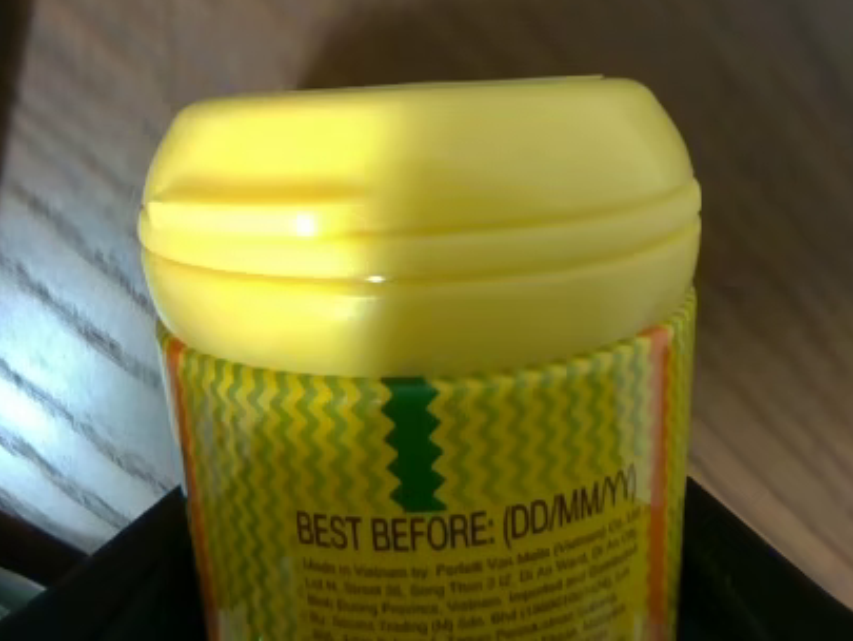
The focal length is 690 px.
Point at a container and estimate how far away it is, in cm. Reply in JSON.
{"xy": [420, 241], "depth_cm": 5.4}
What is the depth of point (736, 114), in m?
0.119
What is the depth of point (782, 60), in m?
0.118
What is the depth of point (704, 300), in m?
0.124
